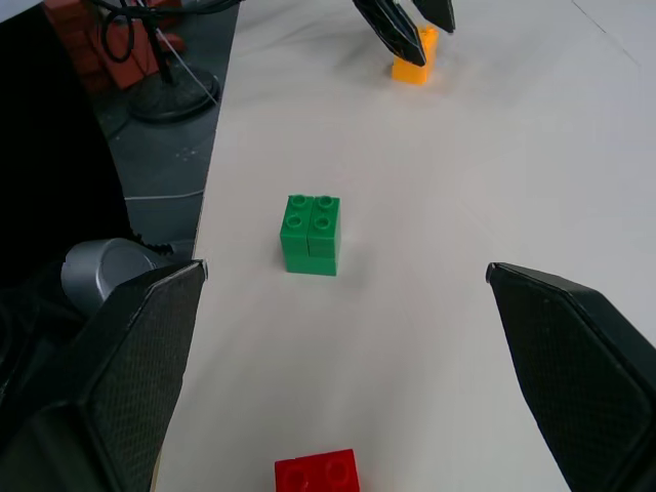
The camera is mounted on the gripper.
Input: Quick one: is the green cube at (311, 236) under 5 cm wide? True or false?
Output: true
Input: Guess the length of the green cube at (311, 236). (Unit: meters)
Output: approximately 0.045 m
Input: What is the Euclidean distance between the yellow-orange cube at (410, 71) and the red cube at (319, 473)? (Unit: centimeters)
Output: approximately 31.3 cm
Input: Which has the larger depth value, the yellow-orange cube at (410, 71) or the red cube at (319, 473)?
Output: the yellow-orange cube
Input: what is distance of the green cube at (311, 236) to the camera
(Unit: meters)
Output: approximately 0.209 m
